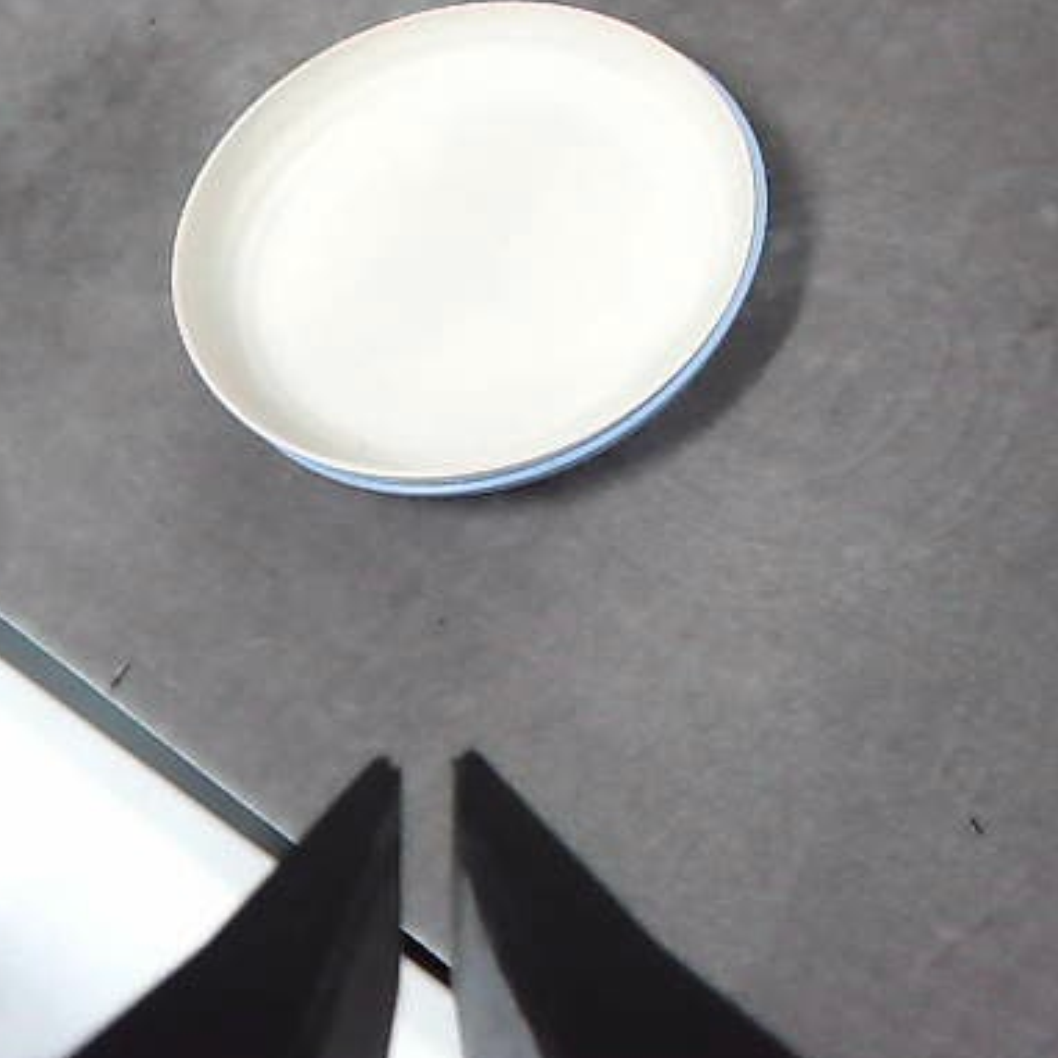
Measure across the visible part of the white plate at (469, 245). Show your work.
Physical size: about 19.6 cm
Edges: (270, 442), (666, 47)
Apparent size = sqrt((666 - 270)^2 + (442 - 47)^2) = 559 px
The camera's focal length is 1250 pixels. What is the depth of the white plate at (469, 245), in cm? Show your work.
Distance = focal length * physical size / apparent size = 1250 * 19.6 / 559 = 43.8 cm
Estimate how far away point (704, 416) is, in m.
0.40
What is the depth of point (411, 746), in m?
0.38
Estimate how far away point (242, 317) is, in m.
0.45
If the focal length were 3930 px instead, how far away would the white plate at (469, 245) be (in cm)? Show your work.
Distance = focal length * physical size / apparent size = 3930 * 19.6 / 559 = 137.8 cm
